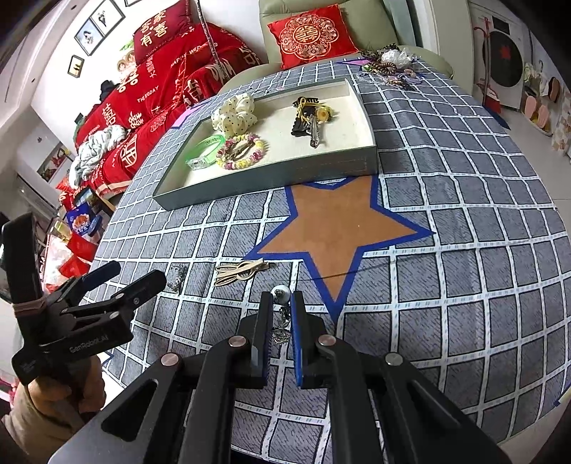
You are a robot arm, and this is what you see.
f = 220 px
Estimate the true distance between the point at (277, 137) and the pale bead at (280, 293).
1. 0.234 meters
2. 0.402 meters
1. 0.234 meters
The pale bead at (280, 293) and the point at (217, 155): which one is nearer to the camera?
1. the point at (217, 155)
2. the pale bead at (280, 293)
2. the pale bead at (280, 293)
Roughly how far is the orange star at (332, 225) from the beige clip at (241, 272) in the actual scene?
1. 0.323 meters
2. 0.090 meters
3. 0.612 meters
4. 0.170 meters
2. 0.090 meters
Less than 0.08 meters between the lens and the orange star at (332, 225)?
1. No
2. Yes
1. No
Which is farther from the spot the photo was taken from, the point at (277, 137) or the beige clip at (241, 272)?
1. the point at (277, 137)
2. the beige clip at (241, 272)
1. the point at (277, 137)
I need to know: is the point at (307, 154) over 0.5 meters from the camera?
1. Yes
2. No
2. No
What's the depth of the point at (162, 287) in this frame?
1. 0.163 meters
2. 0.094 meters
1. 0.163 meters
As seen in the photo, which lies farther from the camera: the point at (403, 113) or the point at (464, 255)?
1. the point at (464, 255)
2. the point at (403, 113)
2. the point at (403, 113)
